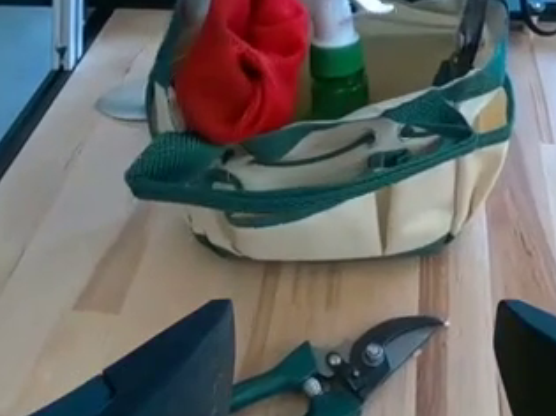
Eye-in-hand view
| gardening bag pixel | x=329, y=170 |
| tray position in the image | not found |
